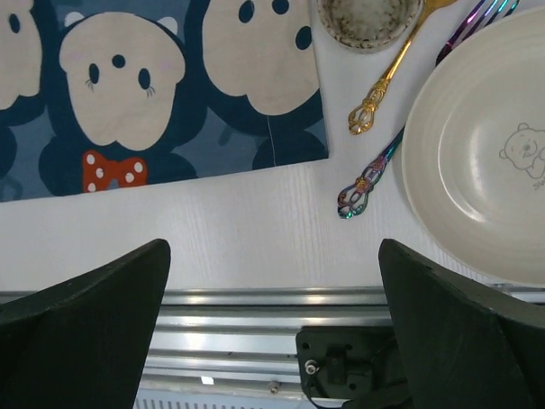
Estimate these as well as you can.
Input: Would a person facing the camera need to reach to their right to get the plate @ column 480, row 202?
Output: no
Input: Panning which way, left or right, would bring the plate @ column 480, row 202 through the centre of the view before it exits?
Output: right
